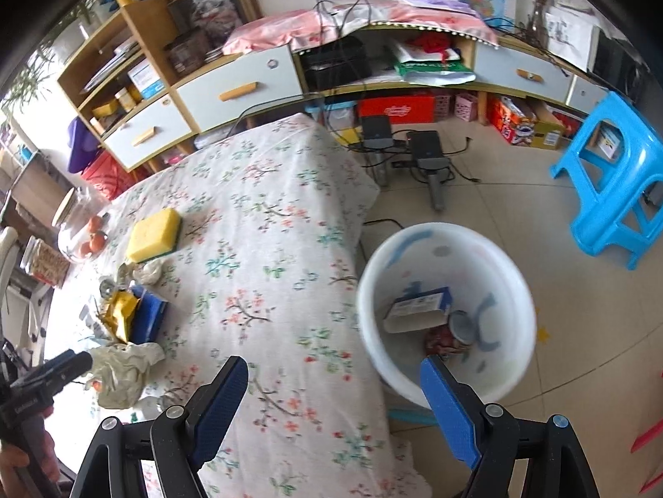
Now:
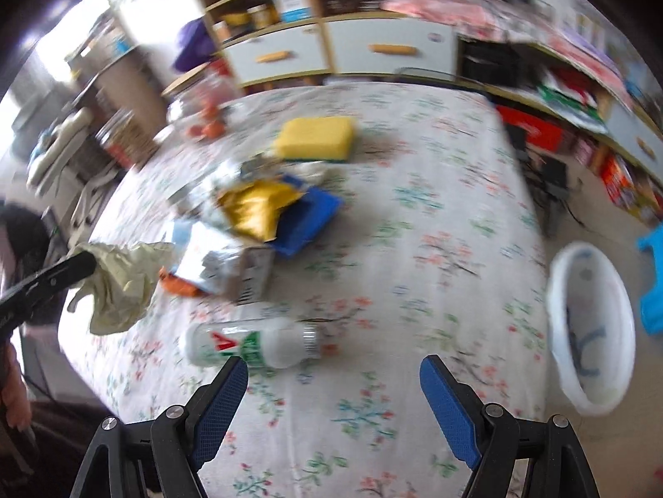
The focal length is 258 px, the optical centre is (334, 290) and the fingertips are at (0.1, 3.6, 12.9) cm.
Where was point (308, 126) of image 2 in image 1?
[144, 229]
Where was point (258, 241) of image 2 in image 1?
[126, 344]
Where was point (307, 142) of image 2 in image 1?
[143, 247]
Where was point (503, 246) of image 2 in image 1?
[295, 280]
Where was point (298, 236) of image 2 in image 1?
[143, 335]
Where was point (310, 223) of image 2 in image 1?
[148, 323]
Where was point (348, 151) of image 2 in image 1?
[174, 241]
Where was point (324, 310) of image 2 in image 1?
[175, 382]
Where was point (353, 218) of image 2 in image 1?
[179, 303]
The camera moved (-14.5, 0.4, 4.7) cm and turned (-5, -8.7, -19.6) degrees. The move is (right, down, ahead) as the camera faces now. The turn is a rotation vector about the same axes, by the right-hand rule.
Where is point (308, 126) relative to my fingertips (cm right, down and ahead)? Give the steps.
In image 1: (144, 229)
Lens distortion: too large to triangulate
Estimated depth ≈ 25.9 cm
Right of the camera ≈ -3.0 cm
Down from the camera ≈ -19.4 cm
From the fingertips = (right, down, depth) - fingertips = (-3.0, -19.4, 25.9) - (0.1, 3.6, 12.9) = (-3.1, -23.0, 13.0) cm
Between the fingers? no
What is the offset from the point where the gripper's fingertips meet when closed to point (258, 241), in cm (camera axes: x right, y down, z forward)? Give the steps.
In image 1: (126, 344)
Lens distortion: too large to triangulate
Estimated depth ≈ 20.8 cm
Right of the camera ≈ -6.4 cm
Down from the camera ≈ -4.1 cm
From the fingertips = (right, down, depth) - fingertips = (-6.4, -4.1, 20.8) - (0.1, 3.6, 12.9) = (-6.5, -7.7, 7.9) cm
Between the fingers? no
